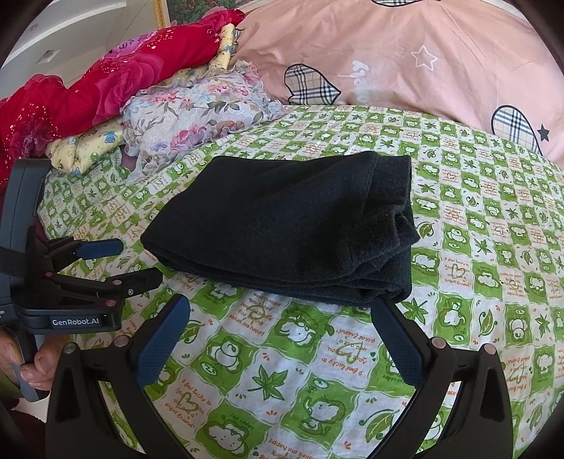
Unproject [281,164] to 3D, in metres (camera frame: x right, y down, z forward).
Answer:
(0.002, -0.069, 0.214)

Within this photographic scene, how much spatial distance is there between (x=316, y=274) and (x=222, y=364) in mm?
97

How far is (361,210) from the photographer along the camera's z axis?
0.492 feet

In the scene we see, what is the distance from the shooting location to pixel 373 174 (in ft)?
0.50

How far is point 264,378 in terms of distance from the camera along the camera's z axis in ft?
0.41

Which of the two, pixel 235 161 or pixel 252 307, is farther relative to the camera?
pixel 235 161

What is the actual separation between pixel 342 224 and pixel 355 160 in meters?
0.06

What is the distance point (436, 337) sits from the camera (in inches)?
2.52

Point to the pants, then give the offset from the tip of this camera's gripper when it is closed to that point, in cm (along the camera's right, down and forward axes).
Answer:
(289, 226), offset (0.6, -4.1, 2.6)

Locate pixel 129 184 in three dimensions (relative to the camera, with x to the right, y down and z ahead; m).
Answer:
(-0.354, -0.113, 0.415)

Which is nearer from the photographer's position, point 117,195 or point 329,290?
point 329,290

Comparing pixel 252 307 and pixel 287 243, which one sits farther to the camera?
pixel 252 307

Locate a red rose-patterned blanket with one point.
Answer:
(81, 95)

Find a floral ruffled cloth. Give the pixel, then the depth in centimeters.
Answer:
[197,113], 46.2 centimeters

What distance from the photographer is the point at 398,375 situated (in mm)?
109

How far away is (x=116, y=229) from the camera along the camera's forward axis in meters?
0.30

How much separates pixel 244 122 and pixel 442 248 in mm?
518

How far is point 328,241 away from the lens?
0.14 meters

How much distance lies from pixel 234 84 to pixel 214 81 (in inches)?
2.34

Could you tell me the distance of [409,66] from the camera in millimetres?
306
